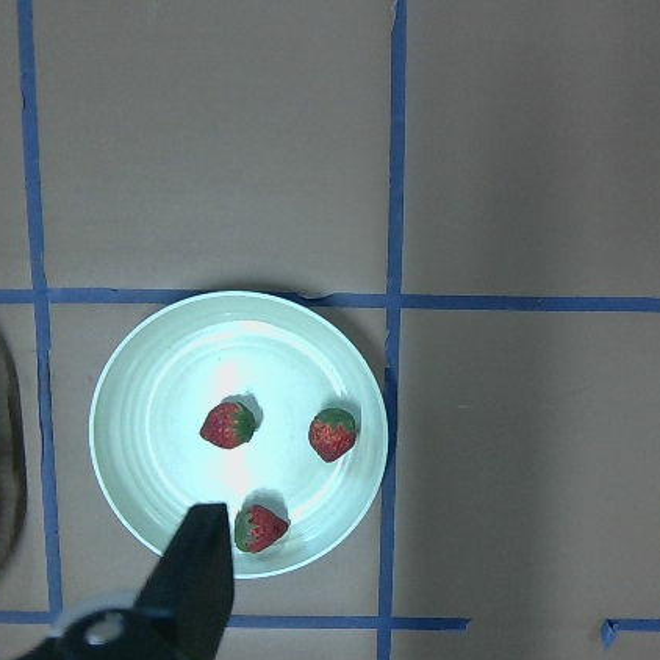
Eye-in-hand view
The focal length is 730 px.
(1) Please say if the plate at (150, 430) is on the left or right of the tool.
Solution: left
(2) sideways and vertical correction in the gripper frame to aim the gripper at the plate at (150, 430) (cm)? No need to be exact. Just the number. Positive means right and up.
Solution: (-19, -9)
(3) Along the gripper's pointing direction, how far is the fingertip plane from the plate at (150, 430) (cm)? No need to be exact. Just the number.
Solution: 33
